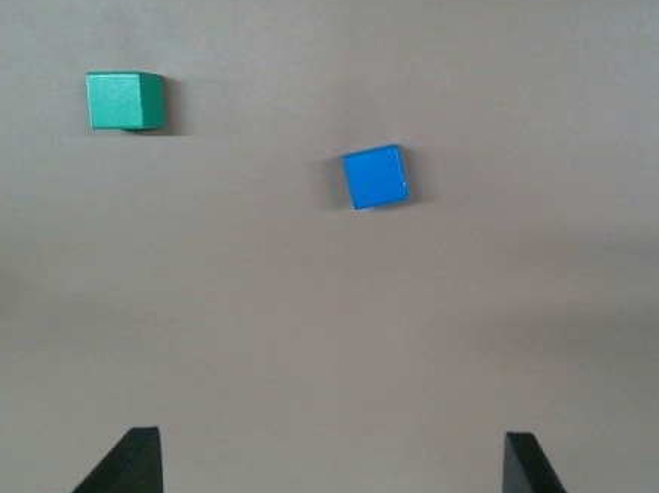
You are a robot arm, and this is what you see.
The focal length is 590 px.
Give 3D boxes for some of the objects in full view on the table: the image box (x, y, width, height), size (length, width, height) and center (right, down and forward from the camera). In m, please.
1. green cube: [86, 71, 80, 59], [0.055, 0.047, 0.054], [-0.179, -0.133, 0.545] m

